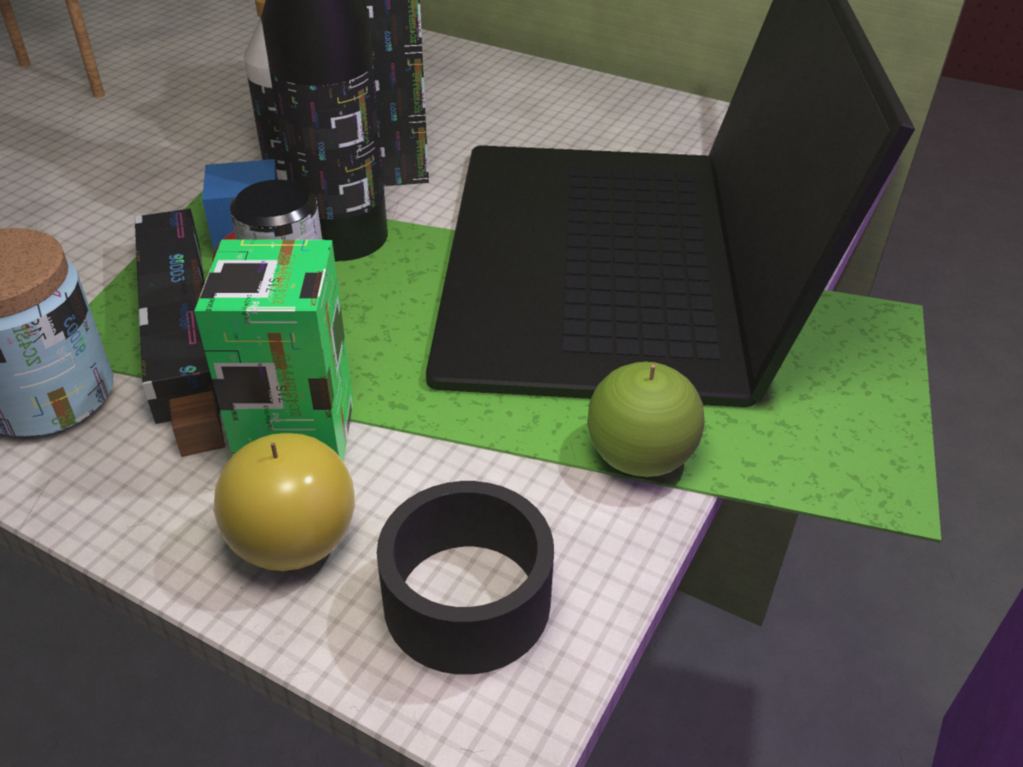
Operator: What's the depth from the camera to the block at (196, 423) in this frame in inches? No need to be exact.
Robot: About 24 in.
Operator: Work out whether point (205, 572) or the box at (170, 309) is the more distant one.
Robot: The box at (170, 309).
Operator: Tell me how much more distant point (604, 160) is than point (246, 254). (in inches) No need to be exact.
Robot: About 13 in.
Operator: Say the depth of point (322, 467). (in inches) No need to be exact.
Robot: About 21 in.
